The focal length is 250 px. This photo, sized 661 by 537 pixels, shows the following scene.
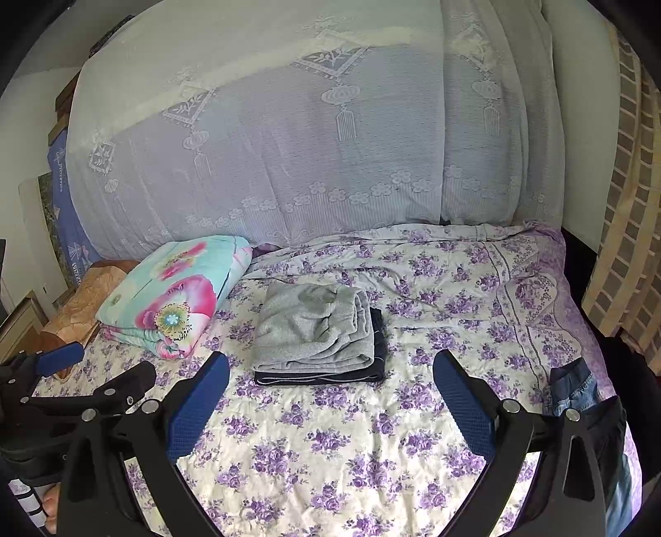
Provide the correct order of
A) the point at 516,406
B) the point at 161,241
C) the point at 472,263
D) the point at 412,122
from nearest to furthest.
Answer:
the point at 516,406
the point at 412,122
the point at 472,263
the point at 161,241

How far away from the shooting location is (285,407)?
0.42 metres

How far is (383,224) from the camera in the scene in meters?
0.67

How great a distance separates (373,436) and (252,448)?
0.20 metres

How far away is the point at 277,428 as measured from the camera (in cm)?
37.8

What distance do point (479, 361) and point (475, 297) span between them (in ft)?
0.55

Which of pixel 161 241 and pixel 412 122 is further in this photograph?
pixel 161 241

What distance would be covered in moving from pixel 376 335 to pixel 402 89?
58.2 centimetres

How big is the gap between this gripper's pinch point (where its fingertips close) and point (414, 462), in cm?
32.7

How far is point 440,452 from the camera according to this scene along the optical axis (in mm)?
312

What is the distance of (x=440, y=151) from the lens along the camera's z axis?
0.53 metres

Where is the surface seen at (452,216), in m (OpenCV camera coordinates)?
(0.332, -0.180, 0.632)

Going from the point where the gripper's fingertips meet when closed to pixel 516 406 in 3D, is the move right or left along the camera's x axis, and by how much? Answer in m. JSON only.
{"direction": "right", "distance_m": 0.063}

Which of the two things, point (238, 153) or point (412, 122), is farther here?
point (238, 153)

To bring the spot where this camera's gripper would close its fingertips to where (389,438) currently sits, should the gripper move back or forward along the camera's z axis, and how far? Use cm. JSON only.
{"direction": "forward", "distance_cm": 22.1}

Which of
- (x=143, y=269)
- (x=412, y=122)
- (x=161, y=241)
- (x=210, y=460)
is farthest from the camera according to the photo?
(x=161, y=241)

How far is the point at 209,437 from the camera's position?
1.172 feet

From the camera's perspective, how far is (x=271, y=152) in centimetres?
62.9

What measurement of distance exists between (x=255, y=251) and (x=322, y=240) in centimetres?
25.5

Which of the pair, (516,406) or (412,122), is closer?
(516,406)

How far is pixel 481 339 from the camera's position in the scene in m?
0.50

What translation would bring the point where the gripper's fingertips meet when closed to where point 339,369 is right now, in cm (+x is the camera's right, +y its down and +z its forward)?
(1.2, 12.6, 32.1)

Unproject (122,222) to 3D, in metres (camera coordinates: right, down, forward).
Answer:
(-0.863, -0.241, 0.759)

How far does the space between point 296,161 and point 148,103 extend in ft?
1.94

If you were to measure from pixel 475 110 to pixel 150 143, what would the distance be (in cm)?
97.8

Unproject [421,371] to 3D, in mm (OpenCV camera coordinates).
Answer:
(175, 177, 457)

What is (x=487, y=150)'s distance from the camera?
1.653 ft
